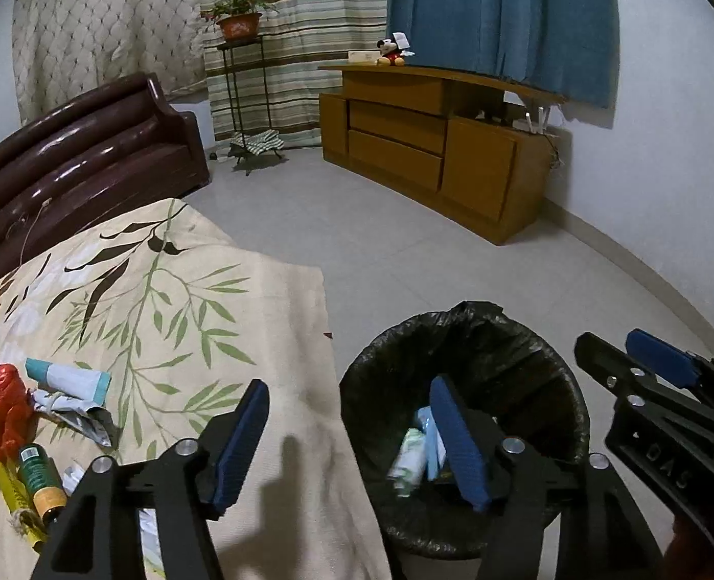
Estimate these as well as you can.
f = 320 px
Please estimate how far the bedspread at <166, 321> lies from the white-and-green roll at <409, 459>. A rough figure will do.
11 in
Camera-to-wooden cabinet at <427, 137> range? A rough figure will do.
50 in
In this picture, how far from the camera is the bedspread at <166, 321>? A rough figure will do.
7 in
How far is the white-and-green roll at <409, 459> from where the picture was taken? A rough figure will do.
12 in
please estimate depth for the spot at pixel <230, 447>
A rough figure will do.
3 in
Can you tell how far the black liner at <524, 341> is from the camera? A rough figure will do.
12 in
